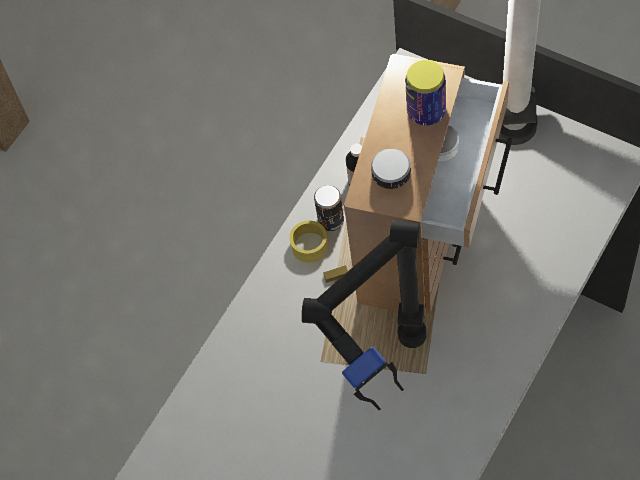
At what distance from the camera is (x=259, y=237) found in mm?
4618

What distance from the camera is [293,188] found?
469.6 centimetres

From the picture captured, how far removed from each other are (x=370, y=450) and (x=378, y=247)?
58.3 cm

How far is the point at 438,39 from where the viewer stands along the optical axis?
3.681 m

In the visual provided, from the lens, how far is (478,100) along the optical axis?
325.6 centimetres

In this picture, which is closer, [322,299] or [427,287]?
[322,299]

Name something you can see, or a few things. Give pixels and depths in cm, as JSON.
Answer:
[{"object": "jar", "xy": [425, 92], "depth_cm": 301.7}]

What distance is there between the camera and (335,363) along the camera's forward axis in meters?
3.387

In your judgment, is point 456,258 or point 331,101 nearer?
point 456,258

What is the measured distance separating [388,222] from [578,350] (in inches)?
58.25

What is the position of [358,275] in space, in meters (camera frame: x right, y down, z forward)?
(0.079, 0.073, 2.927)

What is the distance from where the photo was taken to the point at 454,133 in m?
3.177

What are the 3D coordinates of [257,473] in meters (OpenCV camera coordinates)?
(-0.143, 0.536, 3.271)

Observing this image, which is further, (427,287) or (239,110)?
(239,110)

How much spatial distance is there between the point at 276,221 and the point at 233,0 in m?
0.930

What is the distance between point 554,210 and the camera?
353.6cm

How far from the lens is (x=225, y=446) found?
331.0 centimetres

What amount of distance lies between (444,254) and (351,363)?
61.0 centimetres
